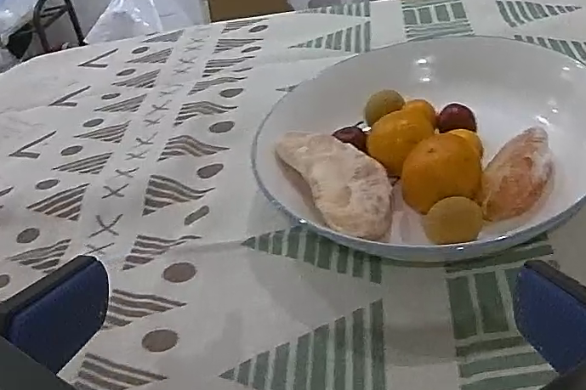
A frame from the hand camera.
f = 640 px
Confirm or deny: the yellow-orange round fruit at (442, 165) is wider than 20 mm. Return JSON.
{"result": true}
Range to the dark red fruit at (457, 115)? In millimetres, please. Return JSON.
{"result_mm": 366}
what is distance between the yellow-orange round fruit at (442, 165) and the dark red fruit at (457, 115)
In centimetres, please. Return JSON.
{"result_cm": 6.6}
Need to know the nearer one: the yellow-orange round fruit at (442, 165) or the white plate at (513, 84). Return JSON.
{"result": "yellow-orange round fruit"}
